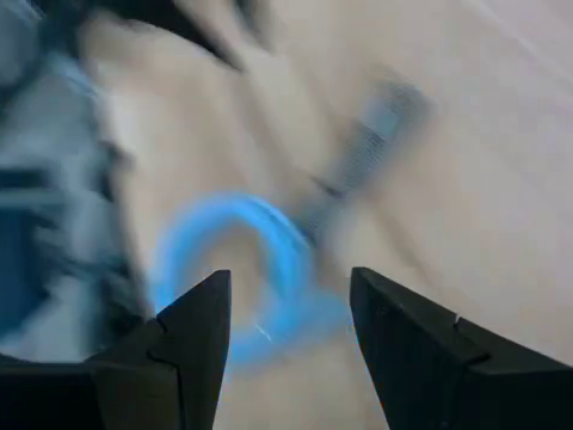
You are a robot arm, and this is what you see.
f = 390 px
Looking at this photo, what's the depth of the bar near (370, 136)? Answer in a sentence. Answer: The estimated depth of the bar near (370, 136) from the camera is 26.8 centimeters.
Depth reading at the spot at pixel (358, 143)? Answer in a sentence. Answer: The distance from the camera to the spot at pixel (358, 143) is 27.2 centimeters.
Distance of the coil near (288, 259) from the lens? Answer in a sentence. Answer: The estimated depth of the coil near (288, 259) from the camera is 26.6 centimeters.
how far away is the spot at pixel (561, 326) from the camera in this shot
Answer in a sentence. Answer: The spot at pixel (561, 326) has a depth from the camera of 21.1 centimeters.
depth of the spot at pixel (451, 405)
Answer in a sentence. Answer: The z-distance from the camera to the spot at pixel (451, 405) is 6.3 centimeters.
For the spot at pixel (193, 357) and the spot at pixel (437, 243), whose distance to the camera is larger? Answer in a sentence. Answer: Checking the spot at pixel (193, 357) against the spot at pixel (437, 243), the farther from the camera turns out to be the spot at pixel (437, 243).
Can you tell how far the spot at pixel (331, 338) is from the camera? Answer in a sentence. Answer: The z-distance from the camera to the spot at pixel (331, 338) is 26.5 centimeters.
